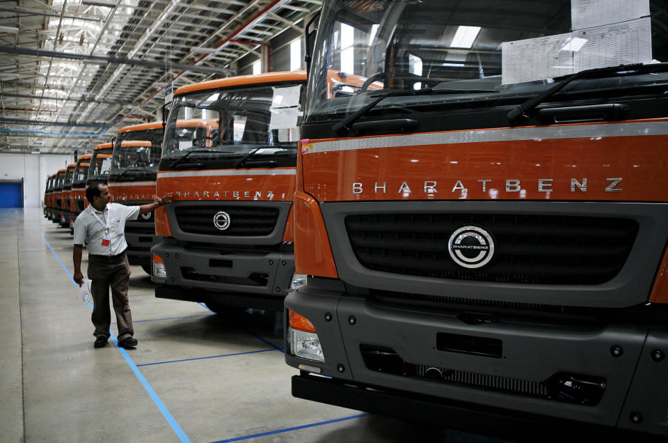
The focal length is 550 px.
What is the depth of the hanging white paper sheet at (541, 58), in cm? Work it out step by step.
Opposite edges: (501, 63), (572, 53)
True size ≈ 29.8 cm
Apparent size = √((572 - 501)² + (63 - 53)²) = 72 px
Depth = focal length · true size / apparent size = 550 · 29.8 / 72 = 227.6 cm
